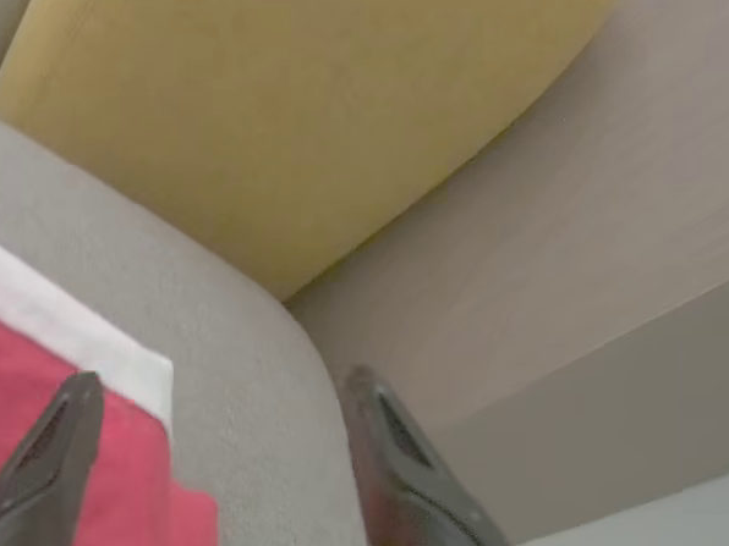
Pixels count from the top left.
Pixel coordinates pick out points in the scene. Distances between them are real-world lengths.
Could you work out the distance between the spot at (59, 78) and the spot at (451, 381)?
Roughly 33.9 centimetres in a straight line.
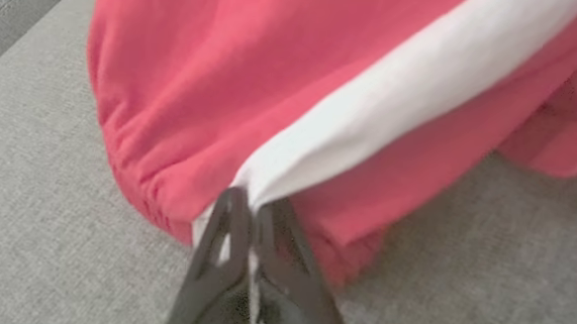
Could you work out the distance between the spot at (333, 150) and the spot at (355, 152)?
Roughly 0.4 centimetres in a straight line.
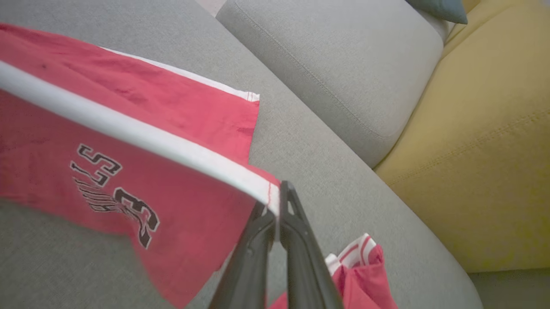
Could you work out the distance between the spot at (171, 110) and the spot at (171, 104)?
Roughly 0.9 centimetres in a straight line.
